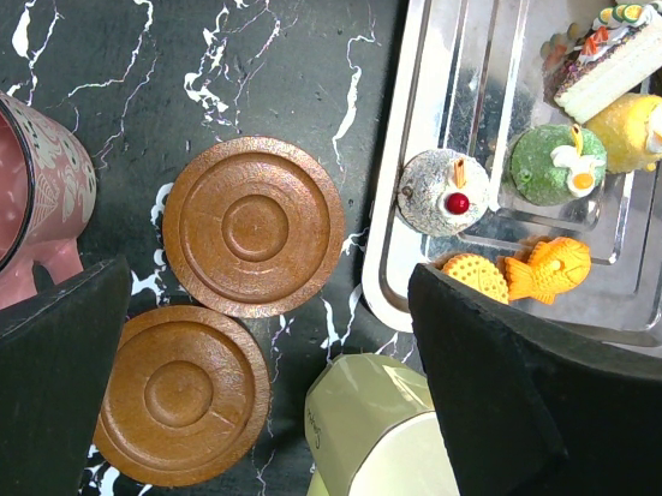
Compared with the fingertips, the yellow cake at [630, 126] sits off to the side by 9 in right.
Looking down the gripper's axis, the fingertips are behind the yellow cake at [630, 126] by 6 in.
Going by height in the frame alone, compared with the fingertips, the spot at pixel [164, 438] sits lower.
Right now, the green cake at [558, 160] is 9 in from the gripper tips.
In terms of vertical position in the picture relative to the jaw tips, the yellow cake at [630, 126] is further up.
